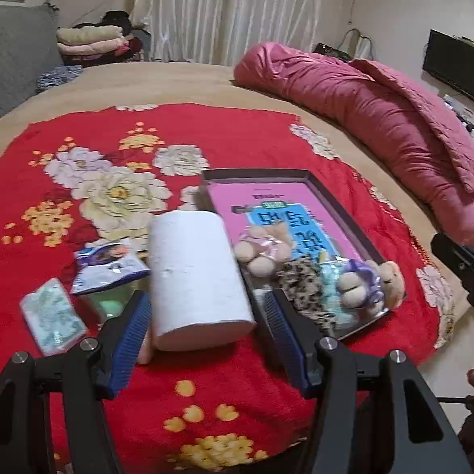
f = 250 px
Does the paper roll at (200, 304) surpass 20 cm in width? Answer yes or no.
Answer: no
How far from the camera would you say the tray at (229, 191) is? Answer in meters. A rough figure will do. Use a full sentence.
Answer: The camera is separated from the tray at (229, 191) by 0.41 m.
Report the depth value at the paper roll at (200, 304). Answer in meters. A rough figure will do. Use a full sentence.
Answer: Along the camera's viewing axis, the paper roll at (200, 304) is 0.19 m out.
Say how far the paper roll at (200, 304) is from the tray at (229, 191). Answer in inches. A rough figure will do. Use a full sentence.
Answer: distance from the paper roll at (200, 304) to the tray at (229, 191) is roughly 10 in
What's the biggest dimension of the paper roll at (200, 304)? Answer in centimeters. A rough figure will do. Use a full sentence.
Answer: The actual length of the paper roll at (200, 304) is close to 14 cm.
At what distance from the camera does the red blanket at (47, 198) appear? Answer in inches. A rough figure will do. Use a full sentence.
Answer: Relative to the camera, the red blanket at (47, 198) sits at a depth of 14 in.
